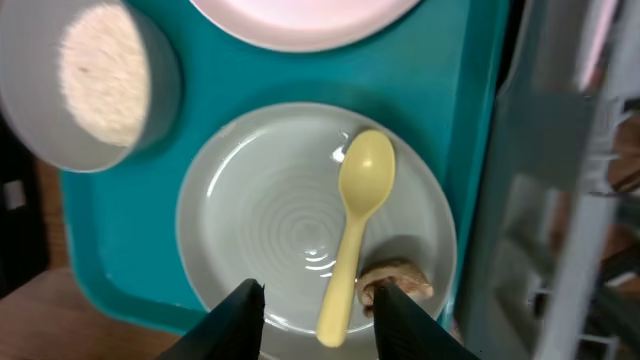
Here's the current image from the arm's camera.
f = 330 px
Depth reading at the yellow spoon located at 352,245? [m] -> 0.220
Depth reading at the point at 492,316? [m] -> 0.148
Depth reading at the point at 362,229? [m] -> 0.217
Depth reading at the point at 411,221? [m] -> 0.211
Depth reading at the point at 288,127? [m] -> 0.214
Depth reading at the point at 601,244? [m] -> 0.101
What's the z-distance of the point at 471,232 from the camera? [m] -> 0.191
